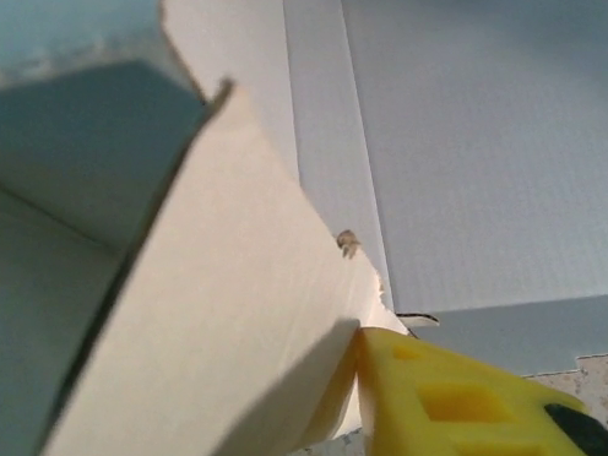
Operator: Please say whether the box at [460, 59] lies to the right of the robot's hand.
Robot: yes
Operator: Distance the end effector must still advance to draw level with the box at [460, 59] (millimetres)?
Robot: approximately 143 millimetres
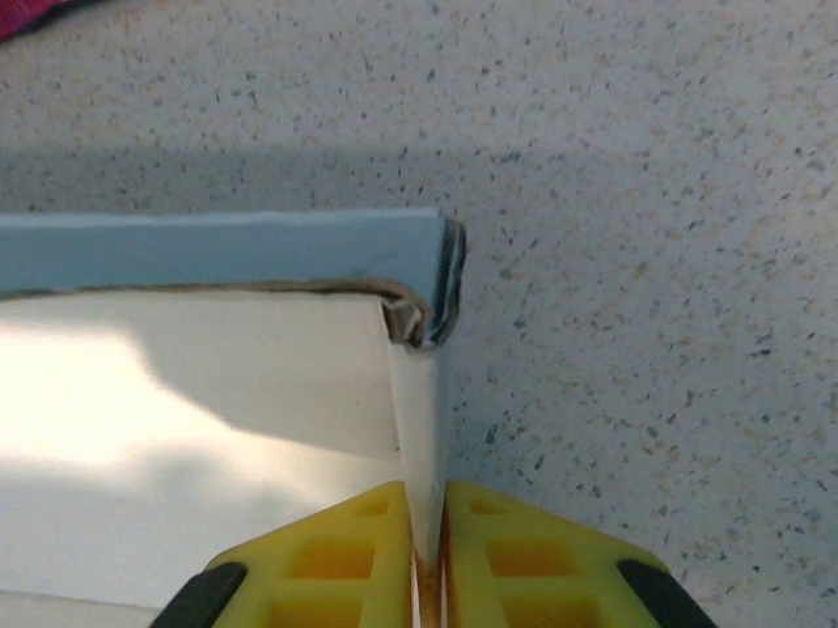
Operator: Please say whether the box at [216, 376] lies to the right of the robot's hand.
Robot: no
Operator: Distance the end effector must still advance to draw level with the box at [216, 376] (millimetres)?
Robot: approximately 37 millimetres
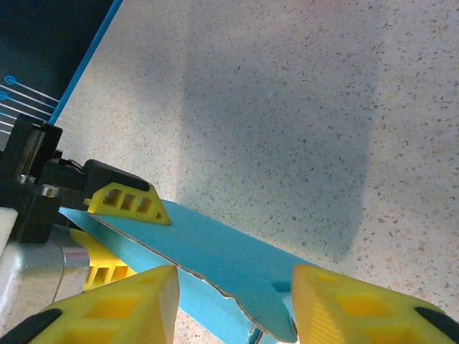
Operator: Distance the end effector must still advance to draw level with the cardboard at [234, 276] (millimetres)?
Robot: approximately 24 millimetres
